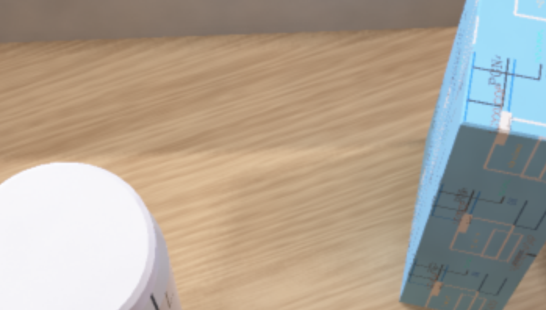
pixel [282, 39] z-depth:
51.5 cm
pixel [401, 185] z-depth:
47.9 cm
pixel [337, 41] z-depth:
51.5 cm
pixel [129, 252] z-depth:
30.6 cm
